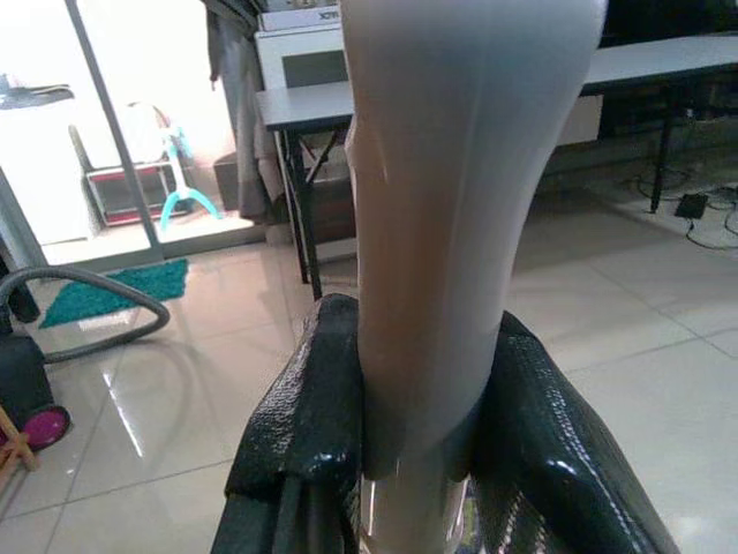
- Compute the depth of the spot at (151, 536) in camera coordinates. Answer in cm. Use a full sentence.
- The spot at (151, 536) is at a depth of 83.3 cm.
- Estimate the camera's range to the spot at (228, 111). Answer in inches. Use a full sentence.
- The camera is separated from the spot at (228, 111) by 63.5 in.
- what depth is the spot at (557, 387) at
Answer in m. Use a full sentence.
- The spot at (557, 387) sits 0.064 m from the camera.
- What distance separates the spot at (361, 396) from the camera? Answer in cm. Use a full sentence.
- The spot at (361, 396) has a depth from the camera of 6.4 cm.
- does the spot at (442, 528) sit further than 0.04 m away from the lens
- Yes.
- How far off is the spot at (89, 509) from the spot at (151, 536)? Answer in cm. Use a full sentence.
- Between the spot at (151, 536) and the spot at (89, 509), the distance is 15.6 cm.
